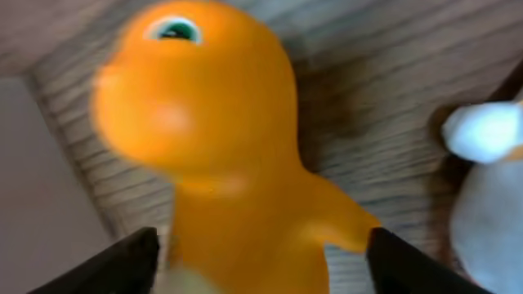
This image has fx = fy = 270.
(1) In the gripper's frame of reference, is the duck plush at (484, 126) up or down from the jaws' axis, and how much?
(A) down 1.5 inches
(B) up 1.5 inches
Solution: (B) up 1.5 inches
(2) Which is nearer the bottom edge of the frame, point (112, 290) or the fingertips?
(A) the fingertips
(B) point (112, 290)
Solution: (B) point (112, 290)
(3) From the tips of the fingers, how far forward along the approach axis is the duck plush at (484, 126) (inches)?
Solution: 0.6 inches
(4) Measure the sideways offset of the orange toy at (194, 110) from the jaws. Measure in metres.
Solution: left 0.015 metres
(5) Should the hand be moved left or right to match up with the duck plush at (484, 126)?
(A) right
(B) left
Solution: (A) right
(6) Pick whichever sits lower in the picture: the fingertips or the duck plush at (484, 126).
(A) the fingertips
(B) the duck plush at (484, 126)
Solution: (A) the fingertips
